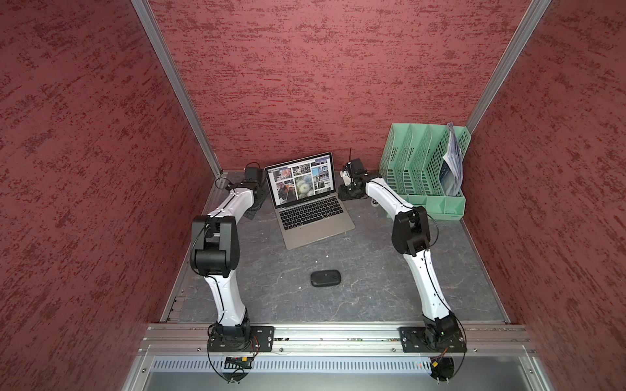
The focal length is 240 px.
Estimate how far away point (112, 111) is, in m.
0.633
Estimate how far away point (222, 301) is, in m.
0.591
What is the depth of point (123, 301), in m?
0.672
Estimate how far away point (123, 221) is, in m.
0.669
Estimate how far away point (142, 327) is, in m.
0.753
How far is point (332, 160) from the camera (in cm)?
105.9
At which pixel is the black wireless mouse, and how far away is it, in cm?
(322, 277), 86.8 cm
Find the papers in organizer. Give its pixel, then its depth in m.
(451, 172), 0.962 m
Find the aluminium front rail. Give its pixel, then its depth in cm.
(304, 340), 77.1 cm
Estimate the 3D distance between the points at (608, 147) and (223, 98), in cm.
117.9
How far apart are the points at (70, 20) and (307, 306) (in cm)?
98.0
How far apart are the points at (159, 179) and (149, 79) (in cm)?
32.8
